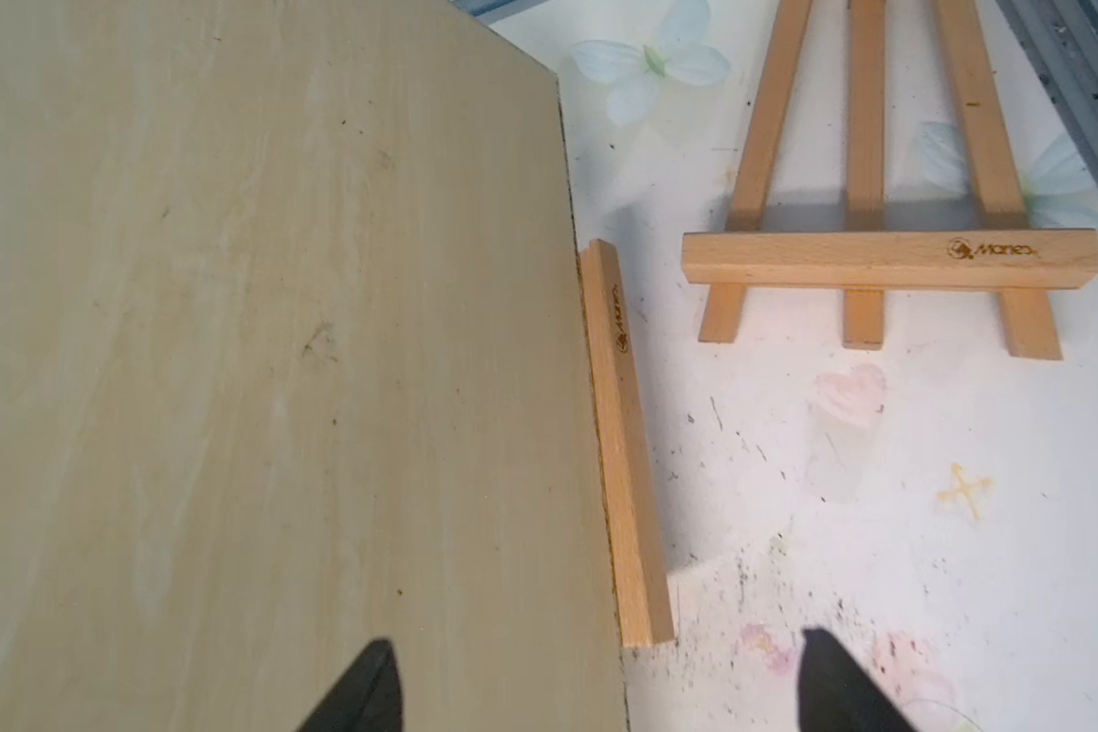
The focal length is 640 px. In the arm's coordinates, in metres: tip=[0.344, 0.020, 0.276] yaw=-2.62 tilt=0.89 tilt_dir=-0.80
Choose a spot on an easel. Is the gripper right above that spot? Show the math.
Easel: pixel (1013, 261)
Where the gripper would land: (740, 605)
Offset right in the image ≈ 0.144 m
Offset up in the image ≈ 0.142 m
Image right, in the arm's axes = (cos(yaw), sin(yaw)) = (cos(-2.62), sin(-2.62)) = (-0.867, -0.498)
Image up, in the arm's axes = (-sin(yaw), cos(yaw)) = (0.498, -0.867)
Move = offset right · image right + offset up · image up = 0.144 · (-0.867, -0.498) + 0.142 · (0.498, -0.867) = (-0.054, -0.195) m
Goal = tip + move = (0.344, 0.020) + (-0.054, -0.195) = (0.290, -0.175) m
Distance to move = √((-0.054)² + (-0.195)²) = 0.202 m
Lined up (within 0.02 m)? 0.202 ≥ 0.02, so no
